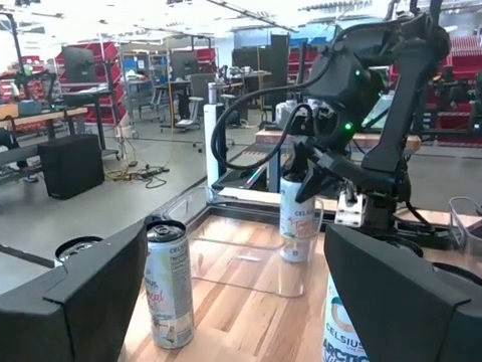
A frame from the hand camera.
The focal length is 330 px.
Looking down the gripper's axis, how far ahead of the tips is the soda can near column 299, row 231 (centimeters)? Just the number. 35.3
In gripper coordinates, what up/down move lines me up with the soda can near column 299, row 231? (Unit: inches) down by 7.4
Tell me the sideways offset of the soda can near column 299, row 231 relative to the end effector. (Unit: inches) right by 5.0
